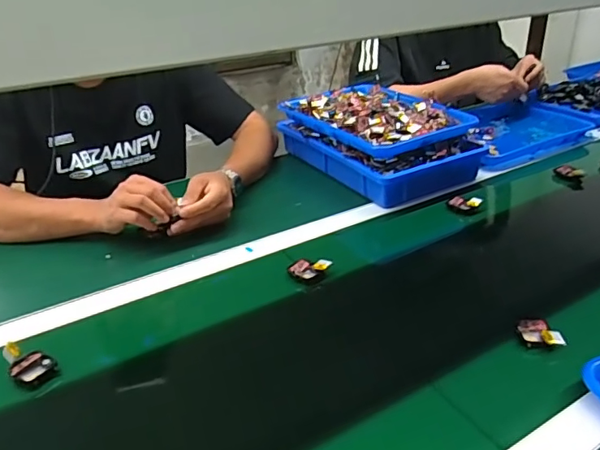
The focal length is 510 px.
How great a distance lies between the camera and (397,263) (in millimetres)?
1553

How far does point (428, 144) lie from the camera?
0.85m

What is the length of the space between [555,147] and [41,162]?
39.07 inches

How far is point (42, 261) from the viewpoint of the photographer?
2.656 feet

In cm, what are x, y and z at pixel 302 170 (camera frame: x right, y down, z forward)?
(0.5, -11.0, 101.5)

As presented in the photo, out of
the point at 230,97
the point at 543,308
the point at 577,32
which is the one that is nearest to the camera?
the point at 230,97

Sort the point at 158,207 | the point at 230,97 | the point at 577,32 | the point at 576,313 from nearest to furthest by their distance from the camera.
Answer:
the point at 158,207, the point at 576,313, the point at 230,97, the point at 577,32

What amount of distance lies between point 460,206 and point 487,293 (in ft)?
2.56

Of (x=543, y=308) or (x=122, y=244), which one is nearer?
(x=122, y=244)

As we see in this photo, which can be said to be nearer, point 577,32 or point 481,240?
point 481,240

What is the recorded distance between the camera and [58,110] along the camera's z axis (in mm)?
904

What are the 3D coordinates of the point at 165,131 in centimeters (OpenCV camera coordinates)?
(-26.8, -18.6, 101.7)

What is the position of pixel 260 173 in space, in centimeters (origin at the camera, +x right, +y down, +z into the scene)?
(-7.1, -9.3, 91.4)

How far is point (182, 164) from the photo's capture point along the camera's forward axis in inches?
42.84

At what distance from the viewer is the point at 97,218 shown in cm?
75.6

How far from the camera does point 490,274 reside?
1.50 metres

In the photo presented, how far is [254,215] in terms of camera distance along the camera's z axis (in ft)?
2.85

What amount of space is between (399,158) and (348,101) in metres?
0.23

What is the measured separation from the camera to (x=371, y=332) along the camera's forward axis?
1551 millimetres

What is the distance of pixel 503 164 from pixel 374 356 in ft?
2.55

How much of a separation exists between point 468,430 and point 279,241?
388 millimetres

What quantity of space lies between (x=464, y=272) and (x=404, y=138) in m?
0.79

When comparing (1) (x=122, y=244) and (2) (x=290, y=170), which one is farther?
(2) (x=290, y=170)
